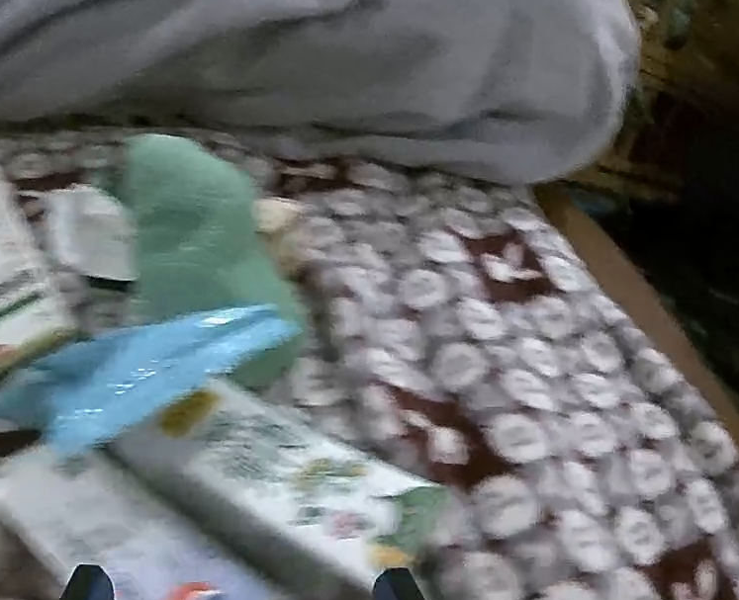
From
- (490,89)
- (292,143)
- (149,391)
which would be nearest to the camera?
(149,391)

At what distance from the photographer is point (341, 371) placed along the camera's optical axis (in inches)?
11.43

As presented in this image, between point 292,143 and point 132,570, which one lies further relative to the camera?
point 292,143

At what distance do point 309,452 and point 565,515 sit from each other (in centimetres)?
11.3

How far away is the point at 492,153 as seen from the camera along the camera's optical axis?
416 millimetres

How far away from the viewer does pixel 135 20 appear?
0.349 metres

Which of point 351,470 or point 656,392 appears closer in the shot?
point 351,470

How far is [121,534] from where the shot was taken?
18.9 cm

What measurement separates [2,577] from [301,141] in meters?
0.341

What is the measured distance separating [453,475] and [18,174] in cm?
35.4

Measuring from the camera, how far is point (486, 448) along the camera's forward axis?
0.266 m

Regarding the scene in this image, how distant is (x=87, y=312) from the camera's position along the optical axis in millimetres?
300

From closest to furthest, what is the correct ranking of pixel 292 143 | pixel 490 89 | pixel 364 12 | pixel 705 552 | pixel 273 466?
pixel 273 466 → pixel 705 552 → pixel 364 12 → pixel 490 89 → pixel 292 143

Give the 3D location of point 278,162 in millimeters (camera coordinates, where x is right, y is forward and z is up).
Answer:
(-61, 428, 99)

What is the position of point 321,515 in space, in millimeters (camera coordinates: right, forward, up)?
(-15, 188, -69)

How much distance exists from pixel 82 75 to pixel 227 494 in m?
0.316

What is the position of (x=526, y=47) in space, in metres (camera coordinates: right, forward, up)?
(0.110, 0.377, 0.171)

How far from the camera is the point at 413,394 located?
0.286 meters

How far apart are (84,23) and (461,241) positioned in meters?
0.281

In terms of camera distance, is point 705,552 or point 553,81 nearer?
point 705,552

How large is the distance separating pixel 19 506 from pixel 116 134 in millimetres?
322

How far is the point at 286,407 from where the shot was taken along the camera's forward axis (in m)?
0.272

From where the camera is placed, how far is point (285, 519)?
18.6 centimetres
